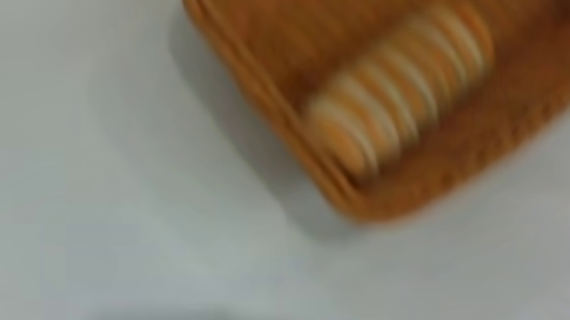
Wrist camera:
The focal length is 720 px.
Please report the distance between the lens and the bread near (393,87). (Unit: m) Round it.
About 0.44 m.
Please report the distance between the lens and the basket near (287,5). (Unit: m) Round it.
About 0.49 m.
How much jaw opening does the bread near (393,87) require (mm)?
About 63 mm.
